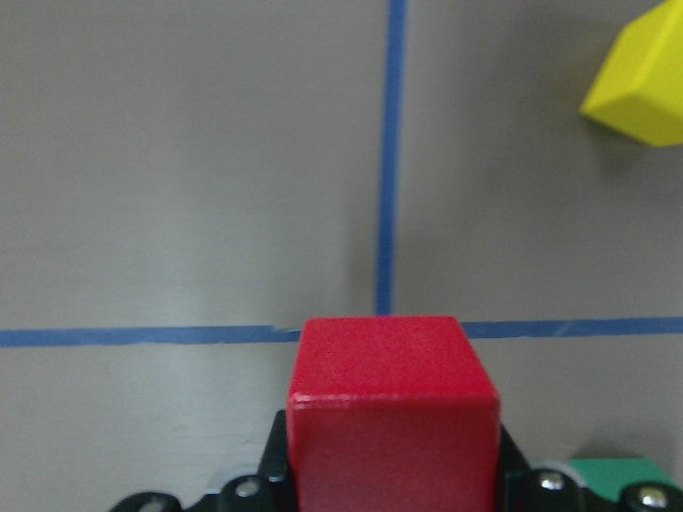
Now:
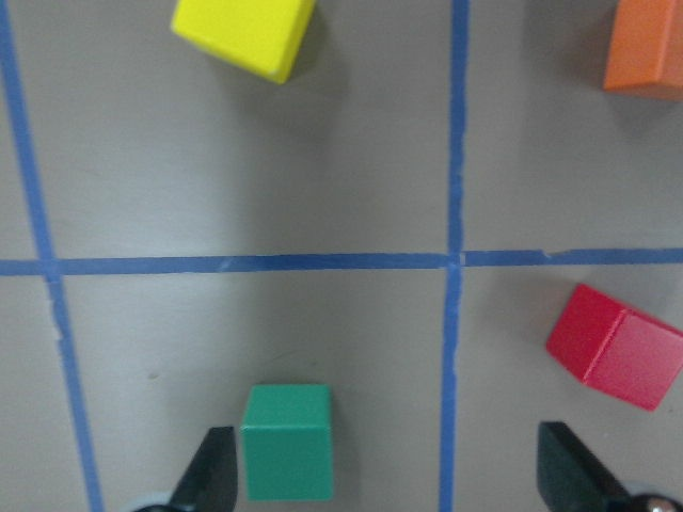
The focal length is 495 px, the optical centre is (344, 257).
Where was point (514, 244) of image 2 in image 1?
[625, 308]
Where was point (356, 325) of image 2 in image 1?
hidden
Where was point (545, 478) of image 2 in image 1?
on the gripper
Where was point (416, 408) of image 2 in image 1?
hidden
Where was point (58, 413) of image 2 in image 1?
out of view
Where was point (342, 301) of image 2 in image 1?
hidden
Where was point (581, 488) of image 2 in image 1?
on the gripper
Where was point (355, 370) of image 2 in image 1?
hidden
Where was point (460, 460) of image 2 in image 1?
out of view
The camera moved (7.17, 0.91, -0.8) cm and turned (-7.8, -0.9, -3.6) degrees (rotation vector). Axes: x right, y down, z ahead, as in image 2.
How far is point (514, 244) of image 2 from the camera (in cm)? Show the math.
Match in image 1: (625, 308)
Lens distortion: small
Corrected for the turn = (625, 308) rotated by (7.8, 0.9, 3.6) degrees = (632, 258)
Parallax in x = 632 - 514 = 118 px
Pixels from centre = 632 - 344 = 288 px
Depth = (focal length · move right - pixels from centre · move ahead) / parallax = (495 · 7.17 - 288 · (-0.8)) / 118 = (3549.15 - (-230.4)) / 118 = 3779.55 / 118 = 32.0 cm
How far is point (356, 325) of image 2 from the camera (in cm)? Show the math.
Match in image 1: hidden, so can't triangulate
Depth ≈ 33.1 cm
